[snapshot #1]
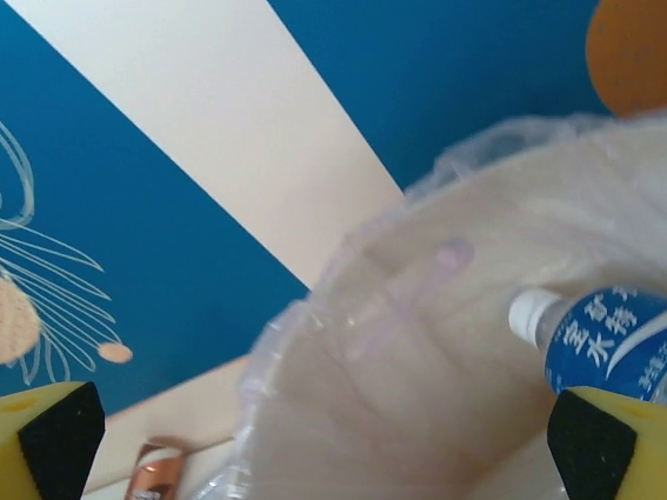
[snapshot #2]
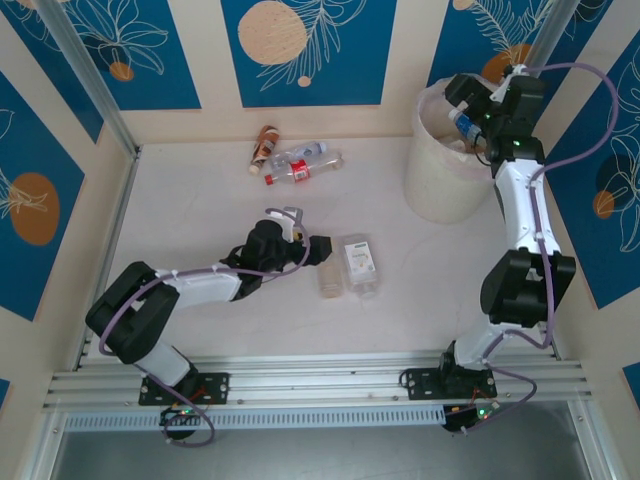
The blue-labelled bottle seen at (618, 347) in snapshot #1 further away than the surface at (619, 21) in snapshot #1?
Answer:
No
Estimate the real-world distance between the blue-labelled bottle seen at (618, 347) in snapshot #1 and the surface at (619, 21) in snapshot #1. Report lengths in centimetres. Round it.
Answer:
Approximately 21 centimetres
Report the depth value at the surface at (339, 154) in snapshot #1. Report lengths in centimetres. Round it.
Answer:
Approximately 33 centimetres
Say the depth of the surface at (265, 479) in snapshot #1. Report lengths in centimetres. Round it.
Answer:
Approximately 20 centimetres
